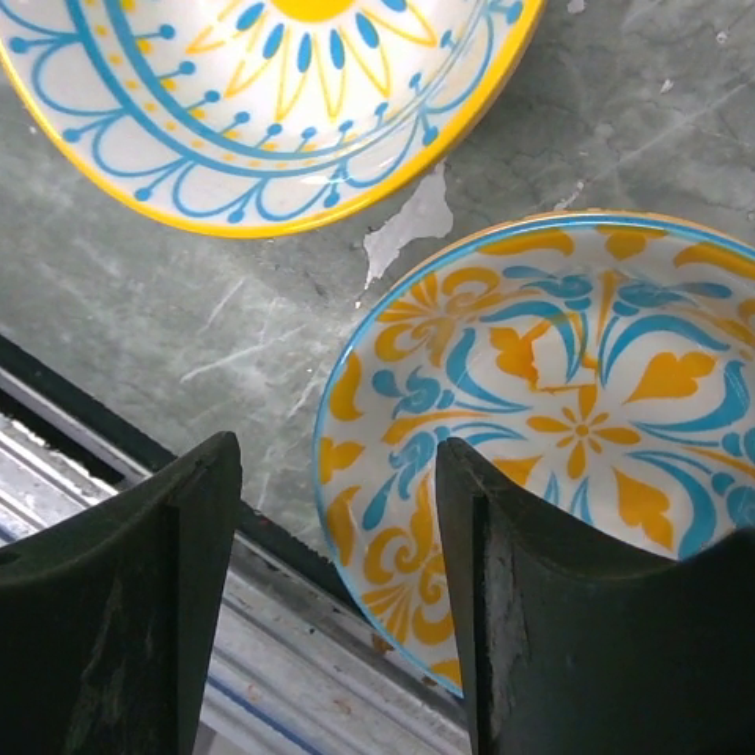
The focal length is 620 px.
To line up with the floral bowl @ (651, 376), the gripper must shift right.
